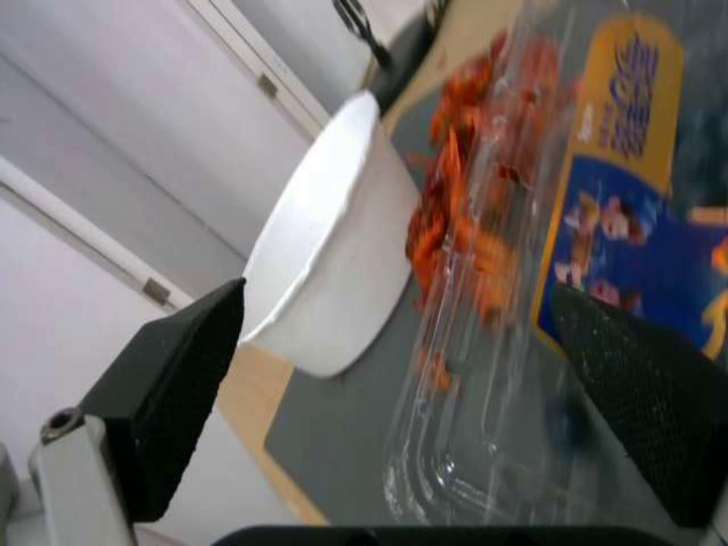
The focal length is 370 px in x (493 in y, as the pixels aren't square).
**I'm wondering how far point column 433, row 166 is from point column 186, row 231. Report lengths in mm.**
742 millimeters

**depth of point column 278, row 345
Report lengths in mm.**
307 millimeters

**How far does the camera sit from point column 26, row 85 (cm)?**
81.5 centimeters

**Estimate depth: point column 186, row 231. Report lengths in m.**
0.894 meters

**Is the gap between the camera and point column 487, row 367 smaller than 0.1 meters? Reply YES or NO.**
NO

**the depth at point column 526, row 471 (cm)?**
18.1 centimeters

